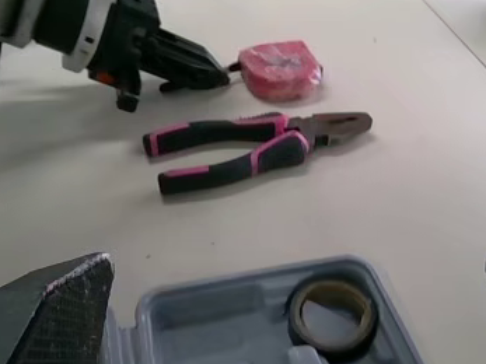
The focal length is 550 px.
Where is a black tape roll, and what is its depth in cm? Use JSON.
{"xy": [332, 293], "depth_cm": 27.5}
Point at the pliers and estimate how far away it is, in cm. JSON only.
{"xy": [289, 139], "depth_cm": 35.2}
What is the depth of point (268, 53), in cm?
42.2
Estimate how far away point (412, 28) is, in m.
0.497
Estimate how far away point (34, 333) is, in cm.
6.8
